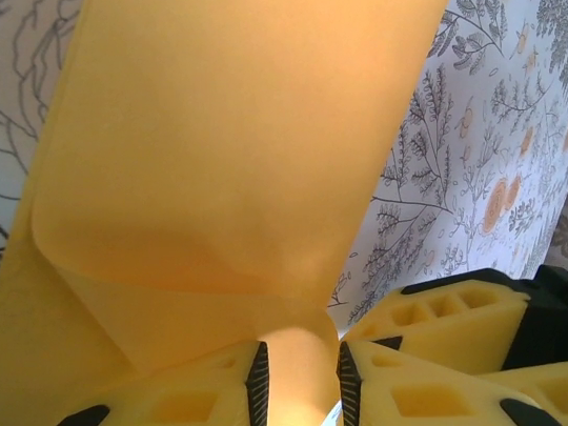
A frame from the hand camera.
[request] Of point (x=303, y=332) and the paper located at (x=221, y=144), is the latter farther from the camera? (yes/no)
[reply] No.
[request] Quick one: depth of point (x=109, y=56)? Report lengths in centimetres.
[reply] Approx. 6.5 cm.
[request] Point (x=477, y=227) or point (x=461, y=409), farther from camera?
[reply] Point (x=477, y=227).
